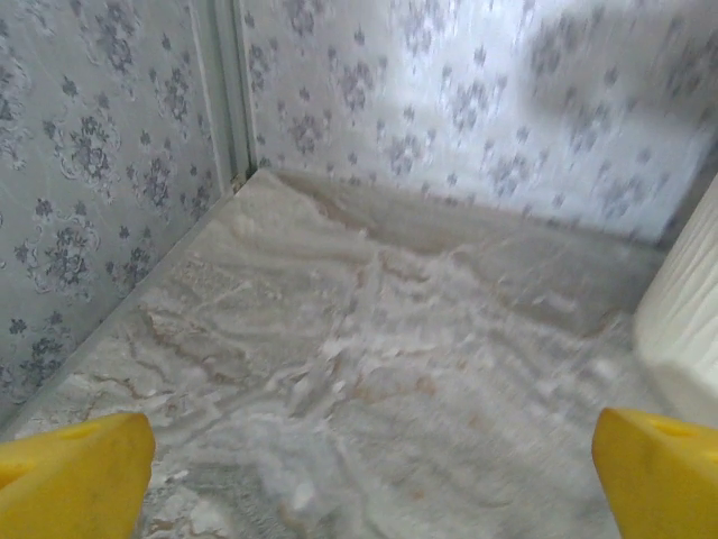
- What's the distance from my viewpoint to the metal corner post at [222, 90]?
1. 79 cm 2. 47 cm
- 2.
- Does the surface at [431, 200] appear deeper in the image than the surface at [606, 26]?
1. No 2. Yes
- 2.
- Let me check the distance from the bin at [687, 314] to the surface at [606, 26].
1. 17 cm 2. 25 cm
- 2.
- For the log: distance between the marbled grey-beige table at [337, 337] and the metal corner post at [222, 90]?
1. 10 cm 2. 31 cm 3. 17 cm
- 2.
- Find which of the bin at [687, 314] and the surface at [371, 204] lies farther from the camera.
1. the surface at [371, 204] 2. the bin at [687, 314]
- 1.
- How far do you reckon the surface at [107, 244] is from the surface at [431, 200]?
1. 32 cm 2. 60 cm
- 1.
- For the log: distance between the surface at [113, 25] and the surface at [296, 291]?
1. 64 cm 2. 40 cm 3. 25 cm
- 3.
